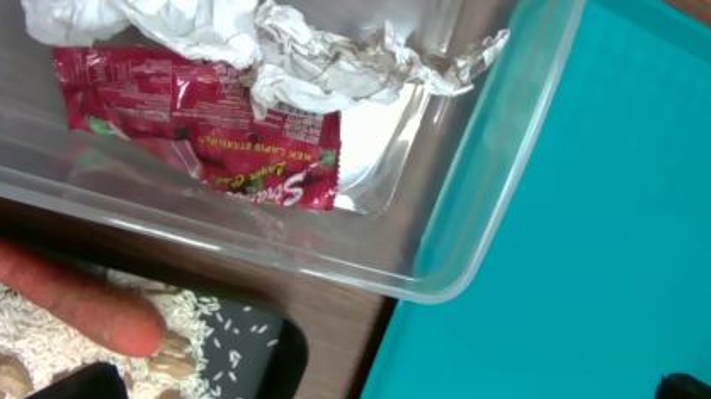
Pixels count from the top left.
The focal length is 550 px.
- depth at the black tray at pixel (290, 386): 32.3 centimeters
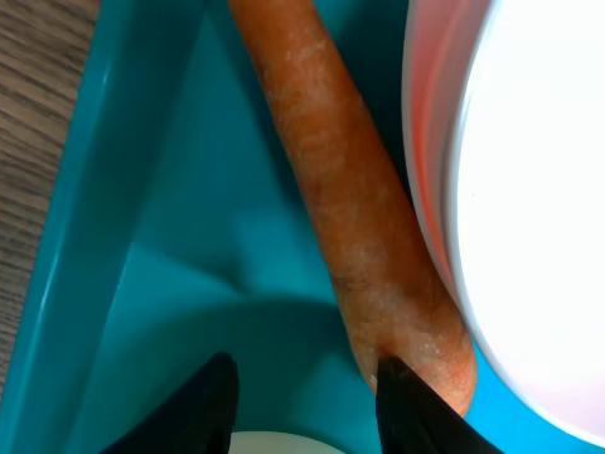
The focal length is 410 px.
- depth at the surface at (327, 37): 8.7 centimeters
